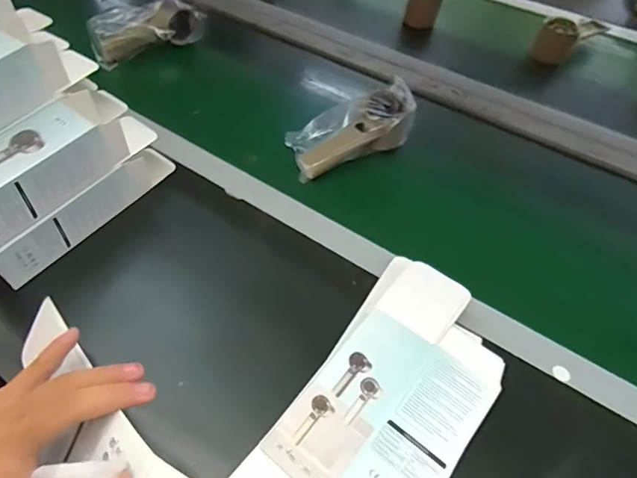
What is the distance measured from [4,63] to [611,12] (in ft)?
4.152

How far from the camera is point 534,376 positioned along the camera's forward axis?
456mm

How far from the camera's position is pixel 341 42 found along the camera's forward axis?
0.804 m

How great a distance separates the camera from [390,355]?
404 millimetres

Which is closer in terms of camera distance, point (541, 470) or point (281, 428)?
point (281, 428)

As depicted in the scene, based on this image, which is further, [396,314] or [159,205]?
[159,205]

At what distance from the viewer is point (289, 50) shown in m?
0.801

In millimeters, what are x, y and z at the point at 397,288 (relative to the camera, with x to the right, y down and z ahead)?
(71, 46, 447)

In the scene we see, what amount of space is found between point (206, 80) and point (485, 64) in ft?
1.829

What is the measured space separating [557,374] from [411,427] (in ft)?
0.570

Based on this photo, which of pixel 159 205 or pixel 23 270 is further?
pixel 159 205

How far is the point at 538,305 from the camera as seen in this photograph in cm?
75.1

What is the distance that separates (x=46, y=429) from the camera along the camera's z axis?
217 mm

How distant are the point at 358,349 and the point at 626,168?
0.543 meters

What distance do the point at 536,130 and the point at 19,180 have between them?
697 millimetres

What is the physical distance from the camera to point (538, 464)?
0.408 m

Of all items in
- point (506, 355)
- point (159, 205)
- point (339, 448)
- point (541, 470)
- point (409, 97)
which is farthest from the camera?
point (409, 97)

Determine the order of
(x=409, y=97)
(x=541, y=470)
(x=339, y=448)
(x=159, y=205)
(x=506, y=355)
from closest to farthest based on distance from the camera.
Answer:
(x=339, y=448) < (x=541, y=470) < (x=506, y=355) < (x=159, y=205) < (x=409, y=97)

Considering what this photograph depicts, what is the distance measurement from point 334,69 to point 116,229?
0.490m

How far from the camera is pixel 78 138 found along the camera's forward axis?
0.409 metres

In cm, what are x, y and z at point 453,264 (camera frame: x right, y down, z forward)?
(20.7, 4.0, 76.7)

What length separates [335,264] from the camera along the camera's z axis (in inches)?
19.72

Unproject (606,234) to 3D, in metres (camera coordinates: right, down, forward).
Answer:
(0.408, -0.006, 0.737)
